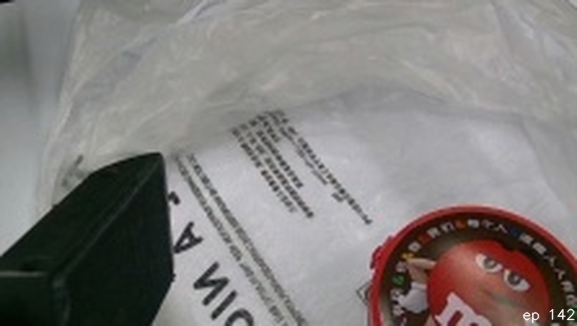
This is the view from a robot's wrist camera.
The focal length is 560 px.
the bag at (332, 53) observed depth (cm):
28.1
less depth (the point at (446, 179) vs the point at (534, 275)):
point at (534, 275)
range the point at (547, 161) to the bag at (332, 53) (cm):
11.9
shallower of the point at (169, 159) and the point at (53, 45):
point at (169, 159)
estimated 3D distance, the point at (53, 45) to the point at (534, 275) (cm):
31.6
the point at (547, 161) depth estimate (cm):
26.6
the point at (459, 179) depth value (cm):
26.8
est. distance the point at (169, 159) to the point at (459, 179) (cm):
14.5
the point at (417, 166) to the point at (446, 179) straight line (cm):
1.5
